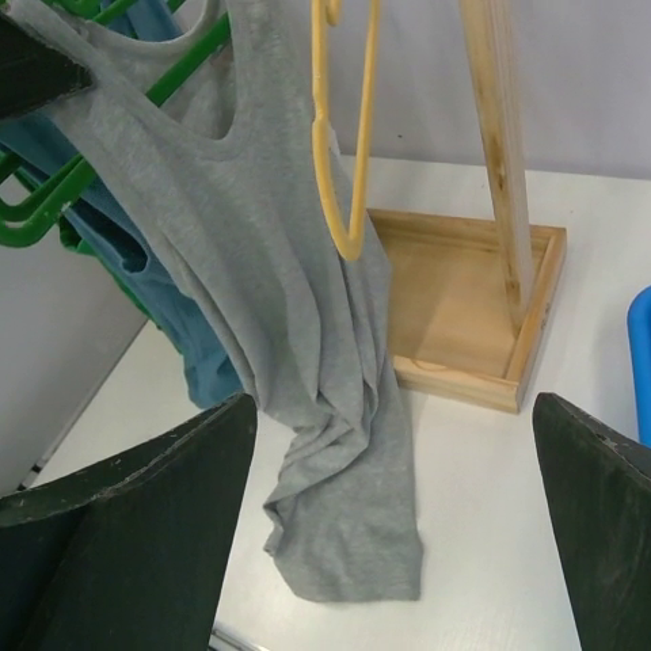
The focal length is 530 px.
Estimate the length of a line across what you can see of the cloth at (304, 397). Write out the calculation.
Actual size ≈ 52.0 cm
Endpoints: (160, 44), (387, 598)
Size in the image = √((387 − 160)² + (598 − 44)²) = 599 px
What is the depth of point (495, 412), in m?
0.607
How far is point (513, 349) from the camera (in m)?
0.640
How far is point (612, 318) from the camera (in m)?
0.636
